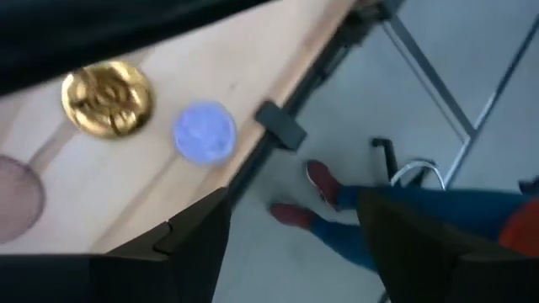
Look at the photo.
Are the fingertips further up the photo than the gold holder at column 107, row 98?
no
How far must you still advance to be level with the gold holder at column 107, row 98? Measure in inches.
4.6 inches
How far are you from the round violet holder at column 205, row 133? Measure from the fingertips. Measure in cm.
13.3 centimeters
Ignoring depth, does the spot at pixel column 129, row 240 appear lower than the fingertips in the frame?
yes
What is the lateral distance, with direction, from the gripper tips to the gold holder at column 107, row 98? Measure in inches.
5.4 inches left
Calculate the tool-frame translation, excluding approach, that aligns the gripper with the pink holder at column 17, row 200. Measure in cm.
20.0 centimeters left, 4.6 centimeters down
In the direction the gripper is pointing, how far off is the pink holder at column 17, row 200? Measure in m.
0.081 meters
